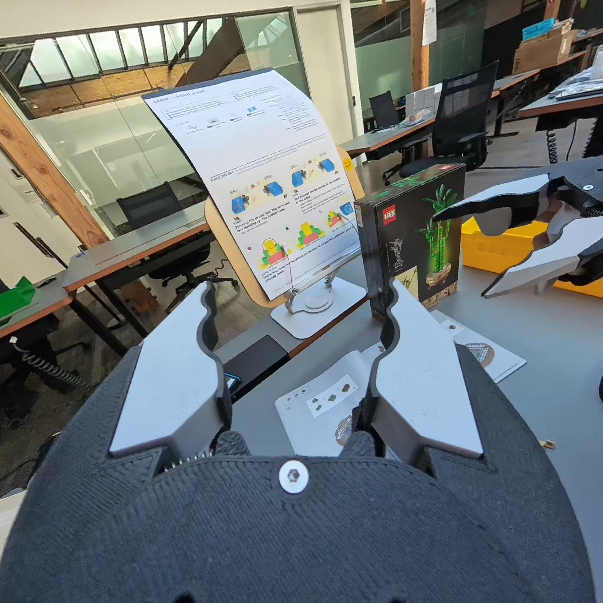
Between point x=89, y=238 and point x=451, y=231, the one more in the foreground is point x=451, y=231.
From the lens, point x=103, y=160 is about 9.9 feet away.
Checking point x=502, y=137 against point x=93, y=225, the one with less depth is point x=93, y=225.
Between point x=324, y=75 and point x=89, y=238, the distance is 14.8 feet.
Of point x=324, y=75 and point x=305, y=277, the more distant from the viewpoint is point x=324, y=75.
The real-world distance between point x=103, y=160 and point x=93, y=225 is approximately 5.1 feet.
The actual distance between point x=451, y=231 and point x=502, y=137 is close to 17.4 feet.
